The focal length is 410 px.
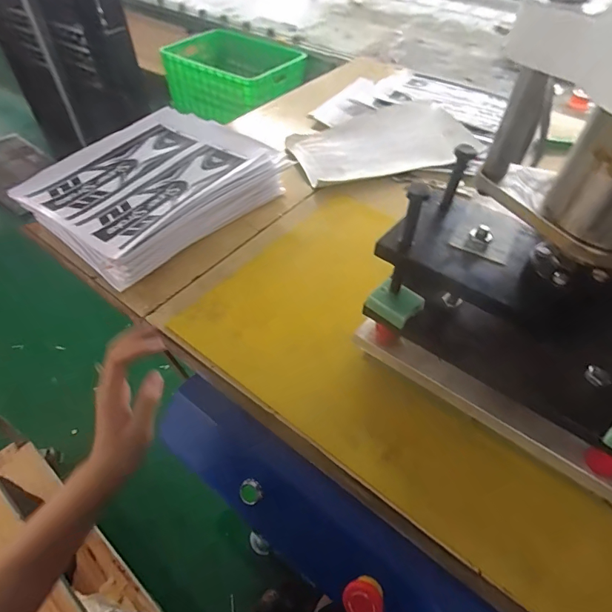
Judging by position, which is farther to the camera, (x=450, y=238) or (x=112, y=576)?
(x=112, y=576)

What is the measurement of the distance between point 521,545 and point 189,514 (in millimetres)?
1792

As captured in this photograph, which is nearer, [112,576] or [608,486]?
[608,486]

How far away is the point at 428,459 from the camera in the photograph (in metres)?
0.429

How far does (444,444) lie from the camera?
43.7 cm

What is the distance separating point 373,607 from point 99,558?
1037 mm

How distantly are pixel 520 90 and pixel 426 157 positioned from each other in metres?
0.532

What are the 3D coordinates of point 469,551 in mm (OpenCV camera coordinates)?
(151, 228, 375)

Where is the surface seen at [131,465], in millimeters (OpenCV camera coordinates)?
(-169, 154, 391)

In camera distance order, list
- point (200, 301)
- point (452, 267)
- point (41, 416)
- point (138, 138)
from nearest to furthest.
point (452, 267) → point (200, 301) → point (138, 138) → point (41, 416)

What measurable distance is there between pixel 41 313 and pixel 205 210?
1.598 m

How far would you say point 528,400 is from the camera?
416 mm

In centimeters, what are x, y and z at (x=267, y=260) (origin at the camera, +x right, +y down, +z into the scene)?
(-5.5, -6.5, 60.2)

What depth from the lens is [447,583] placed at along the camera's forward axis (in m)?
0.381

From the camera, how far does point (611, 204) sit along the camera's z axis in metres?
0.274

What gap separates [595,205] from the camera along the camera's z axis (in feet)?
0.916

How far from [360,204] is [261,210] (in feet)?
0.582

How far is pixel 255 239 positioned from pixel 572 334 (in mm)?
457

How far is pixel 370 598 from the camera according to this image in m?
0.378

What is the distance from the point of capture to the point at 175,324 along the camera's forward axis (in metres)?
0.547

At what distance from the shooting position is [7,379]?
1687 mm

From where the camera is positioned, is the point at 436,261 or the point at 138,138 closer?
the point at 436,261

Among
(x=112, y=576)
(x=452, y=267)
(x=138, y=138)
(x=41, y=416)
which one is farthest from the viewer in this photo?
(x=41, y=416)
